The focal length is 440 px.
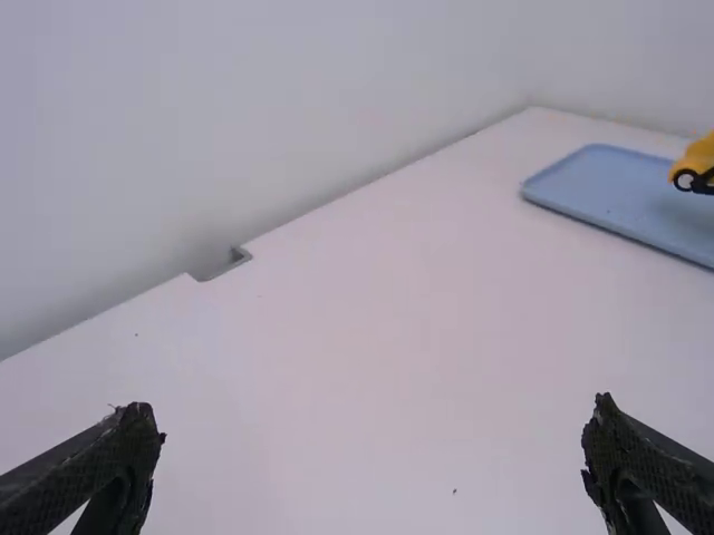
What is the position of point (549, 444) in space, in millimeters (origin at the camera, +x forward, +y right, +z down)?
(300, 127, 120)

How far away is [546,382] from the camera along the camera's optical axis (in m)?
0.343

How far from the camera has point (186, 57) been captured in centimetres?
39.4

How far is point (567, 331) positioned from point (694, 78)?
0.625m

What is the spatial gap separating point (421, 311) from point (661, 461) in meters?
0.338

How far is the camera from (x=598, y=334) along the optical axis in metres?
0.385

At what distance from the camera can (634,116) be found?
0.816 metres

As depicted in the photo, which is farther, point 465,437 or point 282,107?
point 282,107

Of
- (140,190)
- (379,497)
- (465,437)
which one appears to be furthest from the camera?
(140,190)

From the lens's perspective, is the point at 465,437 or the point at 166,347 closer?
the point at 465,437

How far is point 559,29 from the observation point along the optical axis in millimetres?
818

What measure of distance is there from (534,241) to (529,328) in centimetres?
15.3

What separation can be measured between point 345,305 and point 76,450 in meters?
0.346

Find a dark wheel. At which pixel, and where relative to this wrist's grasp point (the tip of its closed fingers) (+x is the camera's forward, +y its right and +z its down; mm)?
[685, 181], offset (408, 372, -140)

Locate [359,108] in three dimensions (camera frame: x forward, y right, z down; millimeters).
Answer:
(587, -9, -220)

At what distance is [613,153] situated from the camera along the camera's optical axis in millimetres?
723

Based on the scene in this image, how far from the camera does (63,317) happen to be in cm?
40.1

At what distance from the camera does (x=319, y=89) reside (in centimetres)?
52.4
